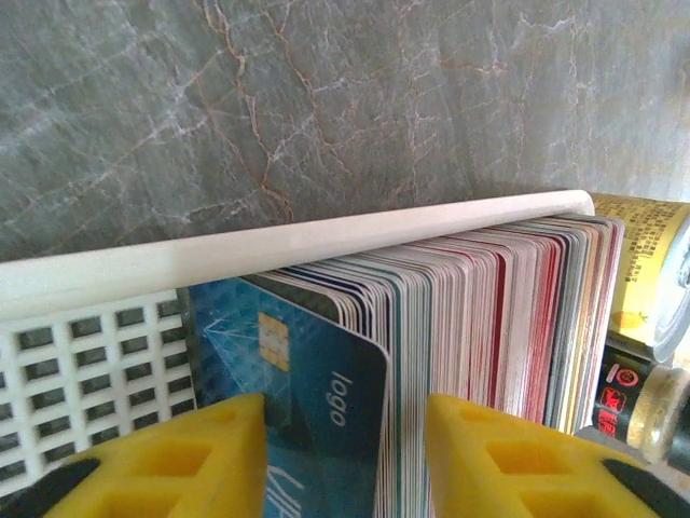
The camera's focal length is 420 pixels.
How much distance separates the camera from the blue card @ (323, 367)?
7.8 centimetres.
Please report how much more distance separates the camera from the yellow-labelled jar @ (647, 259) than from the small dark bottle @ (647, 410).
2.6 centimetres.
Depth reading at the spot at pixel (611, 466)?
6.2 centimetres.
